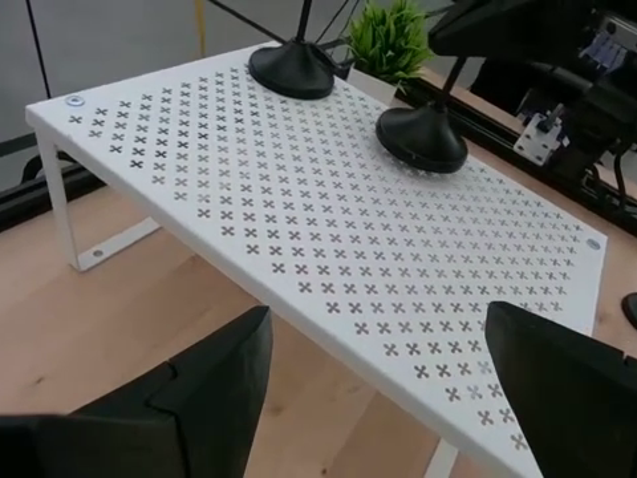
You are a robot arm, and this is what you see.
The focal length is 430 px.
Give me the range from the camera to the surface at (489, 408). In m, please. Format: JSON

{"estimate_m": 0.181}

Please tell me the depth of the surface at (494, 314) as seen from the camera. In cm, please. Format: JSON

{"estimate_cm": 10.1}

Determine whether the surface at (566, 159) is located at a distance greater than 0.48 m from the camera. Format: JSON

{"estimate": true}

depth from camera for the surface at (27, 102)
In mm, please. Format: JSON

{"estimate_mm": 1725}

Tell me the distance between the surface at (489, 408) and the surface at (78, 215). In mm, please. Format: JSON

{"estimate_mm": 348}

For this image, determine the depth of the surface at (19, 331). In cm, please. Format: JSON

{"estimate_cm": 29.2}

